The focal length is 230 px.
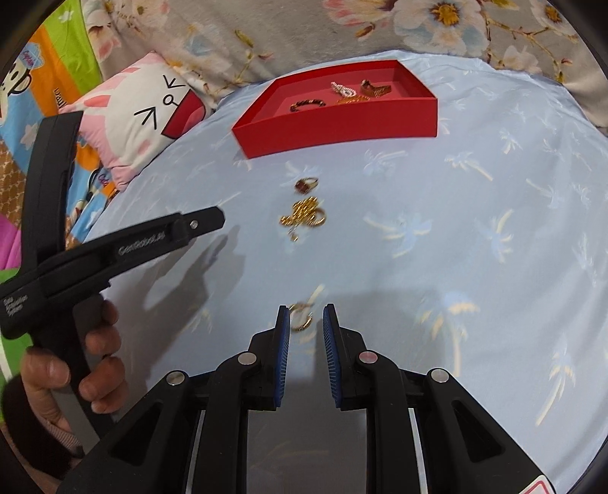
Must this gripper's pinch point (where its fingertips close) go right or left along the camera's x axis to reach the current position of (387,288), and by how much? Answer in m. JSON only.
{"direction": "right", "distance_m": 0.049}

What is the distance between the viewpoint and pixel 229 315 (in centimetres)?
15.9

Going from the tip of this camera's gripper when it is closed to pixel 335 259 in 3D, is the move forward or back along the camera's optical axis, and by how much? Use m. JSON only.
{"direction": "forward", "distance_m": 0.032}

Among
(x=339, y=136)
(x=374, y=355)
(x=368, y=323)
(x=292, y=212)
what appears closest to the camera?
(x=374, y=355)

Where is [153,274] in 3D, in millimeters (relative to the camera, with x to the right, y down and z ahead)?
(-161, 20, 212)

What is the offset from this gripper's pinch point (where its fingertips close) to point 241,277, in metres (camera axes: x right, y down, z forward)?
(-0.050, -0.020, 0.047)

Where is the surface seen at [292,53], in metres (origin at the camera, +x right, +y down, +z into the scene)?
(-0.033, -0.501, 0.422)

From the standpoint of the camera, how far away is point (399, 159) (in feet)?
0.673

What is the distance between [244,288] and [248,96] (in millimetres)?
486

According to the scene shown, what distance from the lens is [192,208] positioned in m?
0.259

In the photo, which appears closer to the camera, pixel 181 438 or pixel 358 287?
pixel 181 438

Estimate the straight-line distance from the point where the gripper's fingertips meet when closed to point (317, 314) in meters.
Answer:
0.015

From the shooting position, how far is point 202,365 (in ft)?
0.465

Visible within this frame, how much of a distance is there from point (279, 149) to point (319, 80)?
24.0 centimetres

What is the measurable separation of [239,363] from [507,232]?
0.192 m

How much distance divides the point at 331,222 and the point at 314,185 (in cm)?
5.1

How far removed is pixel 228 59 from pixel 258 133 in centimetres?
45.8

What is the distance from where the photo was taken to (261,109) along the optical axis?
1.045ft

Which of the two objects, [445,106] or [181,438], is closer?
[181,438]

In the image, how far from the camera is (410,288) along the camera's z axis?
0.133 m

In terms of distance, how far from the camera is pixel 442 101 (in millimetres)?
258

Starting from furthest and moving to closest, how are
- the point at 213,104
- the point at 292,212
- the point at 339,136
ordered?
1. the point at 213,104
2. the point at 339,136
3. the point at 292,212

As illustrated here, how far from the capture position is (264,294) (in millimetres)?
161

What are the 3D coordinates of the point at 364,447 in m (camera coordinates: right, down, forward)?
(0.031, 0.099, 0.089)

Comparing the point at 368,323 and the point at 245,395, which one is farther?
the point at 368,323

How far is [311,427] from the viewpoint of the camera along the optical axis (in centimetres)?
10.3

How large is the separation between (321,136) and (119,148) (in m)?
0.514
